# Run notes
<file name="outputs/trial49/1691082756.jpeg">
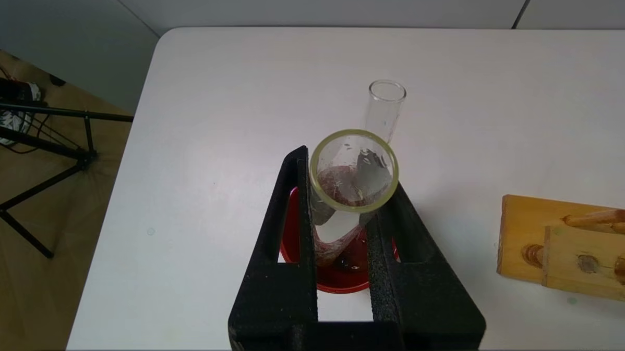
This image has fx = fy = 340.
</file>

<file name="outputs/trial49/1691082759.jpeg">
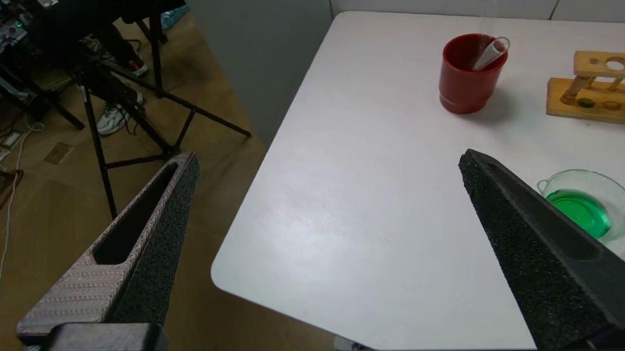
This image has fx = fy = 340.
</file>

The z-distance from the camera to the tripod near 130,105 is 136.2 centimetres.
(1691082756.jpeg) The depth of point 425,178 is 30.3 centimetres.
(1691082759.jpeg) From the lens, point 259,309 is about 121.1 centimetres away.
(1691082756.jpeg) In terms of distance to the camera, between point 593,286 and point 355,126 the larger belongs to point 355,126.
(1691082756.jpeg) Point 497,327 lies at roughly 26.5 centimetres from the camera.
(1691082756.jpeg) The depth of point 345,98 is 33.9 centimetres.
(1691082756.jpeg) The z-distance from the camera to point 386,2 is 30.8 centimetres.
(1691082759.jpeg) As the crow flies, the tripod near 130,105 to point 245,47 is 70.8 centimetres.
